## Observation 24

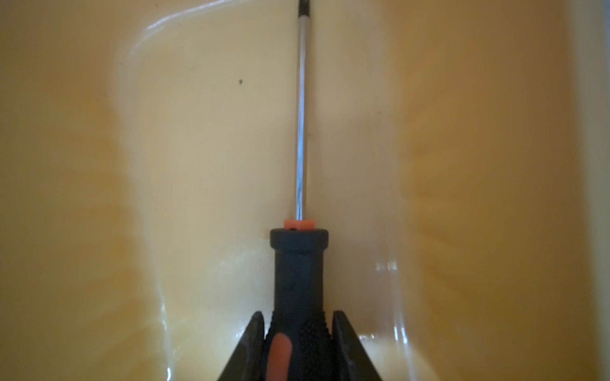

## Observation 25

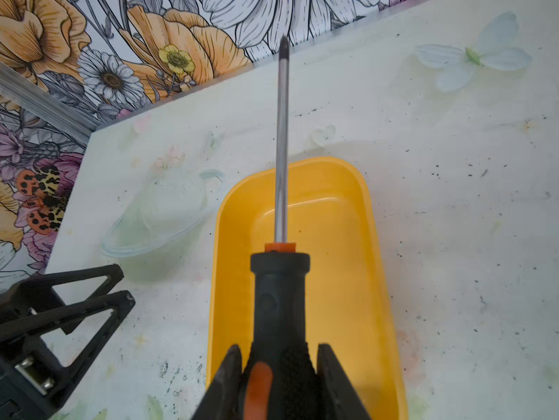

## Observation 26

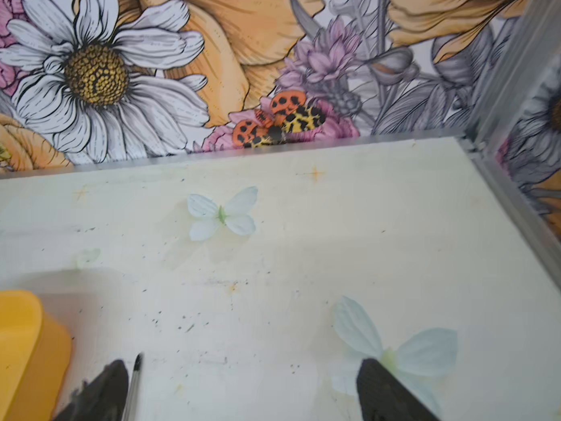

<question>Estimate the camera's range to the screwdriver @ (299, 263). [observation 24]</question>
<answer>Approximately 0.085 metres.</answer>
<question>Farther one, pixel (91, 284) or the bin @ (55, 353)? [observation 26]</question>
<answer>Pixel (91, 284) is further.</answer>
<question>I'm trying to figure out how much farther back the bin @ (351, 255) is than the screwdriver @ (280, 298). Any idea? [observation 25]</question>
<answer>0.166 metres more distance.</answer>
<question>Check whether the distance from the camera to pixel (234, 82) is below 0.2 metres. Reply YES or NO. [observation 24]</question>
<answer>YES</answer>
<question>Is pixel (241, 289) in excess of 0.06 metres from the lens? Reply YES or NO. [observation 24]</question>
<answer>YES</answer>
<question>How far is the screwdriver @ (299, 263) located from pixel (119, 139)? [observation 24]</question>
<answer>Around 0.110 metres, point to point.</answer>
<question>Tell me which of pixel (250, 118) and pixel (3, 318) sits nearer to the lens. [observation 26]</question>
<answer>I'd say pixel (3, 318).</answer>
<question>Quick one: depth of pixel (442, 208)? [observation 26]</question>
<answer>Pixel (442, 208) sits about 0.349 metres away.</answer>
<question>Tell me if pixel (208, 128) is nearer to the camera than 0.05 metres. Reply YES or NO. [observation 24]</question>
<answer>NO</answer>
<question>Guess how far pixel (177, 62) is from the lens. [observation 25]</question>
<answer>It's 0.484 metres away.</answer>
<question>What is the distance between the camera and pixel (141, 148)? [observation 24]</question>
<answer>Around 0.115 metres.</answer>
